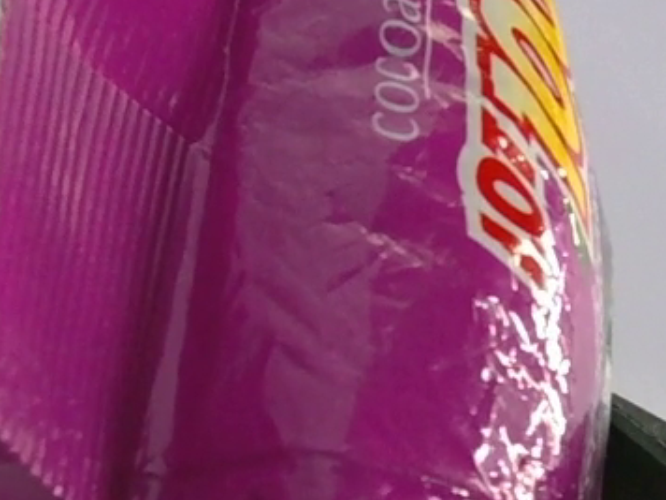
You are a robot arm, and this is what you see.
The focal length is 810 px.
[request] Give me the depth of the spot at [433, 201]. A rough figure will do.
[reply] Approximately 81 mm.
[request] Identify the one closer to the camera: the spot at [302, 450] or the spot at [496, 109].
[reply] The spot at [302, 450].
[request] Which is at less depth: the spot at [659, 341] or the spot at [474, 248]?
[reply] The spot at [474, 248].
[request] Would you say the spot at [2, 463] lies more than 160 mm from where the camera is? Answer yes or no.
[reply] No.
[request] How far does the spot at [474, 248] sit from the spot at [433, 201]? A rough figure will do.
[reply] Approximately 6 mm.
